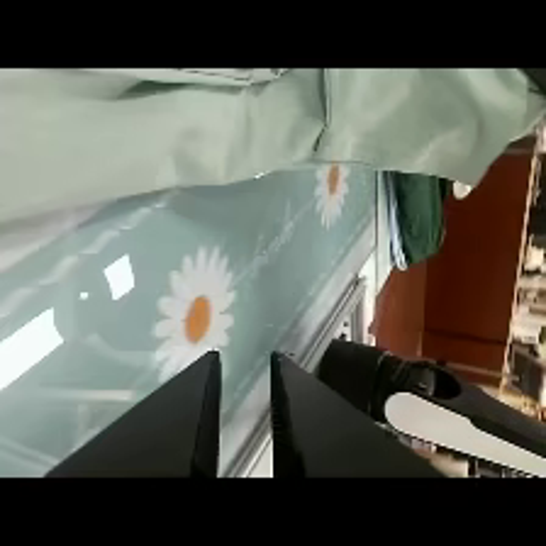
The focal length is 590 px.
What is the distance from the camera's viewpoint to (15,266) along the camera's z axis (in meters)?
0.29

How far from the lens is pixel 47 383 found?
1.053 feet

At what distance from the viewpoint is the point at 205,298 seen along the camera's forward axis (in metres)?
0.47

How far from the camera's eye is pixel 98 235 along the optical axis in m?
0.34

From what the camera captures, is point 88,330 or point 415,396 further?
point 415,396

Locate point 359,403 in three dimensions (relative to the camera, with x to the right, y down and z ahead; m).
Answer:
(0.120, 0.138, 0.668)

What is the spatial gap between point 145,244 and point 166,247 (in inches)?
1.01

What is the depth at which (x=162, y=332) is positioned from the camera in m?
0.42

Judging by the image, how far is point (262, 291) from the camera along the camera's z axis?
563mm

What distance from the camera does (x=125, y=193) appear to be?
1.168ft

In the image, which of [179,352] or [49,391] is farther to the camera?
[179,352]

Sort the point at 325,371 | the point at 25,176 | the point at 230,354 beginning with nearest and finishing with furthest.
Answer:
the point at 25,176, the point at 230,354, the point at 325,371

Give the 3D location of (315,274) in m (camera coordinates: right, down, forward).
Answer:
(0.072, -0.010, 0.691)

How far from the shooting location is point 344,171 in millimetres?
737

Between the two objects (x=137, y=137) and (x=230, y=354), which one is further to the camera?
(x=230, y=354)

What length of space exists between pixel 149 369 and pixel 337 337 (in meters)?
0.40

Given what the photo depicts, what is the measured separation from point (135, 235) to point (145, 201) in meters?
0.02

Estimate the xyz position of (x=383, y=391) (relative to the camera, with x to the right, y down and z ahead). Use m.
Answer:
(0.146, 0.123, 0.660)

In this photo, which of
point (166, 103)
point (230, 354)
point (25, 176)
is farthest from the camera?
point (230, 354)

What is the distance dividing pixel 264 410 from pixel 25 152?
1.309 ft

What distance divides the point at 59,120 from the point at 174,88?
0.10 metres

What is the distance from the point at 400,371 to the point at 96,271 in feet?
1.41

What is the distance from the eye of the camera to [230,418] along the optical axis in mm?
537
